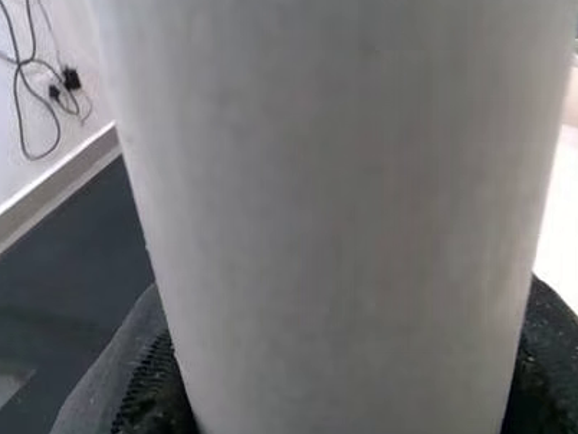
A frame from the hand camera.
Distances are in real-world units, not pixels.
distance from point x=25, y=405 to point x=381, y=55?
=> ~19.5 cm
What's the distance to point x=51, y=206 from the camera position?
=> Close to 29.0 cm.
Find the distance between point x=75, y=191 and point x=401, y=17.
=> Straight line: 28.5 cm.
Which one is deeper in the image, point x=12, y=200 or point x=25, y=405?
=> It's point x=12, y=200.
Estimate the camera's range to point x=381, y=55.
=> About 4.1 cm.
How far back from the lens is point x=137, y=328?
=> About 7.1 cm from the camera.
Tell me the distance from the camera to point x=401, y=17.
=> Its depth is about 3.9 cm.
